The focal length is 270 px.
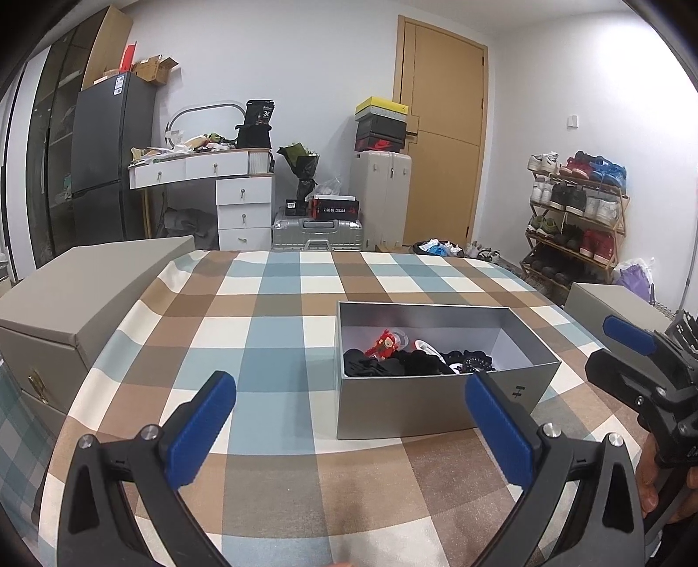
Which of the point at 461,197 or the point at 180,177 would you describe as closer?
the point at 180,177

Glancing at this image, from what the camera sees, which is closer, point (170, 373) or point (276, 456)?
point (276, 456)

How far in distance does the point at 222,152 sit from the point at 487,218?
218.9 centimetres

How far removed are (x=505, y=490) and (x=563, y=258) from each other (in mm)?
1738

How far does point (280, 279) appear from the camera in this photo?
0.43 m

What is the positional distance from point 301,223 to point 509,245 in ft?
5.51

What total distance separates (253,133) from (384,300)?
4.817ft

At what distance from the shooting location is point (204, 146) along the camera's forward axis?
1334 mm

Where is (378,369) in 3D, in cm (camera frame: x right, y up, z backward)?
(2.1, -6.2, -18.7)

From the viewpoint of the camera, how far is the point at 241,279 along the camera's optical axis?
1.349ft

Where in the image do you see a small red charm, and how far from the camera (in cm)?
(385,343), 23.1 cm

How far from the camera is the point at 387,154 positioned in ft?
4.80

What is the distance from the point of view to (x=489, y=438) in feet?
0.25

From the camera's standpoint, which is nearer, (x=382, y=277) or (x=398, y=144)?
(x=382, y=277)

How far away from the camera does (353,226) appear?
1397mm

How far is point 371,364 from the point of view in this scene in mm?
188

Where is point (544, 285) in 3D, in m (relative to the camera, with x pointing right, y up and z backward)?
(1.239, 0.004, -1.387)

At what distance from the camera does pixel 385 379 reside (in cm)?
15.1
